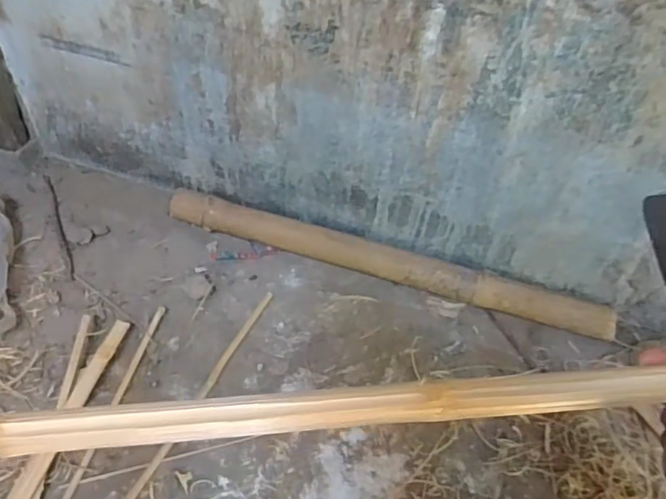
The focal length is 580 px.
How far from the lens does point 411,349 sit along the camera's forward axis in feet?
3.213

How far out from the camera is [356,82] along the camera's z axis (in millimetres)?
913

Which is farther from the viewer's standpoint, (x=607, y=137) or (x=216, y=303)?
(x=216, y=303)

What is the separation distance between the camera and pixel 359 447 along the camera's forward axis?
2.911 feet

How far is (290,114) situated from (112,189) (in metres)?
0.482

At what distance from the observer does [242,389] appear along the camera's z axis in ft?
3.054

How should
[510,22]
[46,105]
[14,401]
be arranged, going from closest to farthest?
[510,22]
[14,401]
[46,105]

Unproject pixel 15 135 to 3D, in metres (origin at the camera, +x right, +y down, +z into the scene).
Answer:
(-0.666, -0.239, 1.171)

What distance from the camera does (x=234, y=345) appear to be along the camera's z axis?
98.6 cm

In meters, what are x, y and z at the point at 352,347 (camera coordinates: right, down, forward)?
(0.032, 0.172, 0.998)

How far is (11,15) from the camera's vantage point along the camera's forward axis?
1.023 m

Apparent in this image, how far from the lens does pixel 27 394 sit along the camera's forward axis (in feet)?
2.930

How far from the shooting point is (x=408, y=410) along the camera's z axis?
379 millimetres

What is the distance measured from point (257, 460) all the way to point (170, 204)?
542 mm

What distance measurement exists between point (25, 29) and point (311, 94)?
55.6 cm

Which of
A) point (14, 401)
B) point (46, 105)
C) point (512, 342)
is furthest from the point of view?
point (46, 105)

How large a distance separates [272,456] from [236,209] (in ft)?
1.560

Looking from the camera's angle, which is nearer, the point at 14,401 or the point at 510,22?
the point at 510,22

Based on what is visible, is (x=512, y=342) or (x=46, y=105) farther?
(x=46, y=105)

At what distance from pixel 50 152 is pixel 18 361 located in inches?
21.34

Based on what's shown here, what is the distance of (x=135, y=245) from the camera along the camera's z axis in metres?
1.112

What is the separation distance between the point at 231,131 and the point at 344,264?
0.327 meters

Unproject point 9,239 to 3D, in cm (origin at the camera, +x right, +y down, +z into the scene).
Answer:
(-62.3, -2.0, 106.2)
